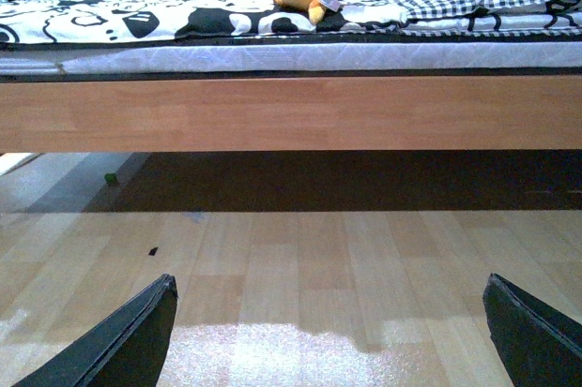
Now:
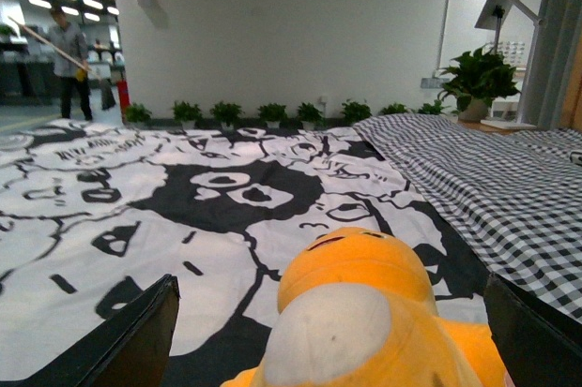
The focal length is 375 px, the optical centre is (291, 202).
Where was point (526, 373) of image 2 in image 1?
on the gripper
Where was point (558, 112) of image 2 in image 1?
out of view
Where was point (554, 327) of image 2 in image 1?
on the gripper
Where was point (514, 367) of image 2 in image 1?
on the gripper
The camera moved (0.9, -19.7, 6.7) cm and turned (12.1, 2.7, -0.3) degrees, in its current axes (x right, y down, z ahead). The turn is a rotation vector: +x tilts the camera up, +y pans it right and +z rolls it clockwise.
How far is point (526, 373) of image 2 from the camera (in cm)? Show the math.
Match in image 1: it moves with the camera, so can't triangulate
Depth: about 8.7 cm
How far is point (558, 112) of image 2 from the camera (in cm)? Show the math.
Match in image 1: out of view, so can't triangulate
Depth: about 156.6 cm
